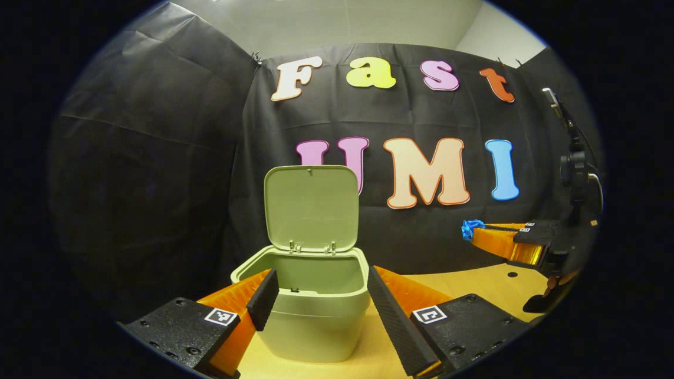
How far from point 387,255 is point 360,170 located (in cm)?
42.5

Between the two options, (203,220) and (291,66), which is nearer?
(203,220)

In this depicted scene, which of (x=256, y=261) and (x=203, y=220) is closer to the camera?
(x=256, y=261)

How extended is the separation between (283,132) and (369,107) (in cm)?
41.6

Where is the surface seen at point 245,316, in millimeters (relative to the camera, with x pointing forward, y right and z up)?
(70, -47, -78)

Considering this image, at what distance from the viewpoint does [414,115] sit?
27.48 inches

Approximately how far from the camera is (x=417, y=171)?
2.274ft

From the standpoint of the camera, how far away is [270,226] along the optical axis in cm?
39.2

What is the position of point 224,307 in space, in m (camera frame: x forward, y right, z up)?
(0.071, -0.061, -0.076)

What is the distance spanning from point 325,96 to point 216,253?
96.5 centimetres

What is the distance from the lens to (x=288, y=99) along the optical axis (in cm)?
81.1

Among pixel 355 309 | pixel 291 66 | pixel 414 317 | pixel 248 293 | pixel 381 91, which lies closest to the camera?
pixel 414 317

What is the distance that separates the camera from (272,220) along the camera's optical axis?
0.390m

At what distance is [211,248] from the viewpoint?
0.666 m

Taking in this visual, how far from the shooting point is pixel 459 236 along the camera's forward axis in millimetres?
655

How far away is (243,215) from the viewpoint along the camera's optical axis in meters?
0.843

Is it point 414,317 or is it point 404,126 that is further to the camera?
point 404,126

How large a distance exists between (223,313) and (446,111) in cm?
93.1

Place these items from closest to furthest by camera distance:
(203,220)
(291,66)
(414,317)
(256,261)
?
(414,317) < (256,261) < (203,220) < (291,66)

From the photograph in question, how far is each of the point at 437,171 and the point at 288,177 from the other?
59.0cm

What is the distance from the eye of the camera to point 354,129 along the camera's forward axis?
746 mm

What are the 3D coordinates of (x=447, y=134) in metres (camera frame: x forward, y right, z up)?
(0.668, 0.474, 0.261)

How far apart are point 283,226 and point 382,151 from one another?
51.7cm
